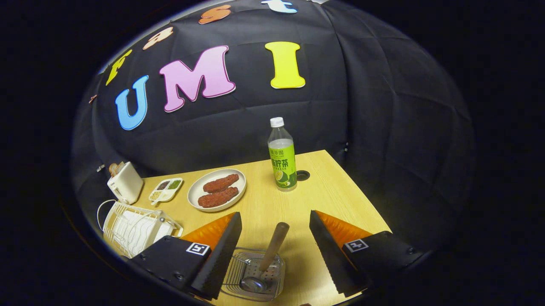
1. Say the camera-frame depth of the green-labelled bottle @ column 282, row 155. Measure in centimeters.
Roughly 31.5 centimeters from the viewpoint.
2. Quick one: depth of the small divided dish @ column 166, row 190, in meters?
Maybe 0.411 meters.
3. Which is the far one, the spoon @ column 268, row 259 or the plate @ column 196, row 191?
That would be the plate.
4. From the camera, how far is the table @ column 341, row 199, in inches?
Looks like 11.7 inches.
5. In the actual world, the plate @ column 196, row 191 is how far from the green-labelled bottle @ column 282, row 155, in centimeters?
My estimate is 32.2 centimeters.
